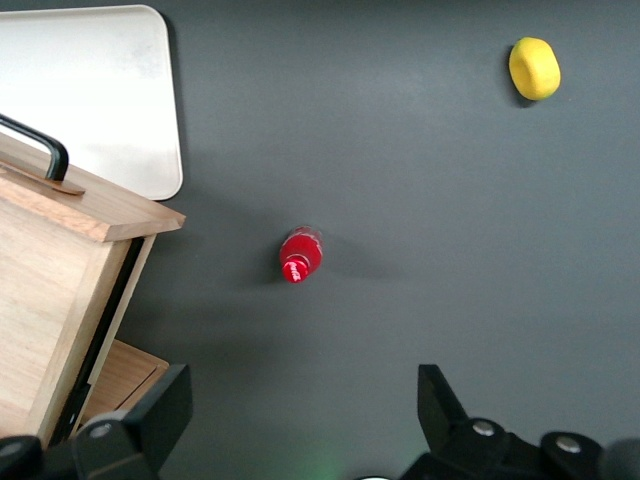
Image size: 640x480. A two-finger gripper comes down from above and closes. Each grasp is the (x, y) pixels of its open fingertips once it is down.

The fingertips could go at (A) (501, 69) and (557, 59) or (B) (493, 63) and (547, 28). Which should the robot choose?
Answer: A

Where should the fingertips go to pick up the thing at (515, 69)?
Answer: [[515, 98], [546, 38]]

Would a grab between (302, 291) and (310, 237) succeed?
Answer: Yes

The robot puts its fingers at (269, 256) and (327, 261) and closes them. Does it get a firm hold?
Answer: Yes

